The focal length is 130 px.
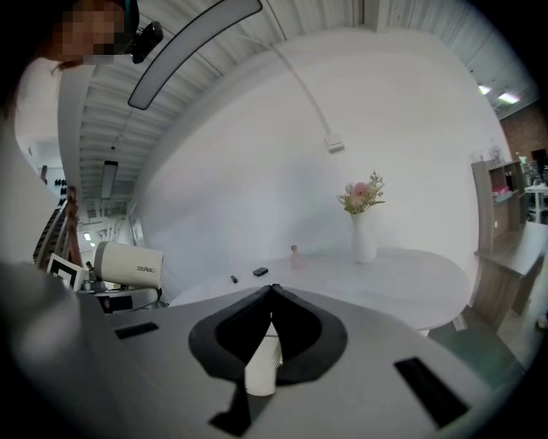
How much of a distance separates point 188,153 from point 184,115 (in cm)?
58.7

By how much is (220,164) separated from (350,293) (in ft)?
3.56

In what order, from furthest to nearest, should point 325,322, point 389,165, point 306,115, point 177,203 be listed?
1. point 177,203
2. point 306,115
3. point 389,165
4. point 325,322

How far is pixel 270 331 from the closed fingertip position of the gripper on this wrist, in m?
0.27

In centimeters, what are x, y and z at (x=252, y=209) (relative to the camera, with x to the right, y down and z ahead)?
(-14.6, -7.2, 84.2)

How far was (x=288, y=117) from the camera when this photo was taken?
685mm

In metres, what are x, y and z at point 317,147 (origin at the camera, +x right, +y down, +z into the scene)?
(0.242, -0.409, 0.652)

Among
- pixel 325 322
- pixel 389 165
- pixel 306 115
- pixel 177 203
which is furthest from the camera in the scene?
pixel 177 203

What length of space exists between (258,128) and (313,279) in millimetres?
943

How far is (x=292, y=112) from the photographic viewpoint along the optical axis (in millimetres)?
673

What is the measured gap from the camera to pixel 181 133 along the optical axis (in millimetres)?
1094

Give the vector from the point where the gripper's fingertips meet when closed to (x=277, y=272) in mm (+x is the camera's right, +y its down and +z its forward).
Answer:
(25, 205, 512)

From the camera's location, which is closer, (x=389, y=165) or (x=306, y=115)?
(x=389, y=165)

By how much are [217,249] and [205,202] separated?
1.341 feet

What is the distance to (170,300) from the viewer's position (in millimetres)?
1644

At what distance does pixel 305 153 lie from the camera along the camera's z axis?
68.0 cm

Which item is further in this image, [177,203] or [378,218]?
[177,203]

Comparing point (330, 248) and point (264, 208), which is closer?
point (330, 248)

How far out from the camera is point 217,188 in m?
0.94

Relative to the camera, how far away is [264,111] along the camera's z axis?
0.74 m

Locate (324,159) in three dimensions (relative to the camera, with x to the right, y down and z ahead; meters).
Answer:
(0.278, -0.333, 0.646)

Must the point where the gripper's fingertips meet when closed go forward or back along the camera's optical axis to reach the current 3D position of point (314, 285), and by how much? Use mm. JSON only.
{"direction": "forward", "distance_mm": 307}

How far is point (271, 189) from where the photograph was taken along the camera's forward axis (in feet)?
2.56

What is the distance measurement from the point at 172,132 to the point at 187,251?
4.787 ft

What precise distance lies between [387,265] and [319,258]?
32.2cm

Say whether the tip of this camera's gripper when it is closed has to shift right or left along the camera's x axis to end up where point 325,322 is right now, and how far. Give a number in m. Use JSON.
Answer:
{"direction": "right", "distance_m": 0.034}

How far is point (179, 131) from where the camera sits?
1.11 meters
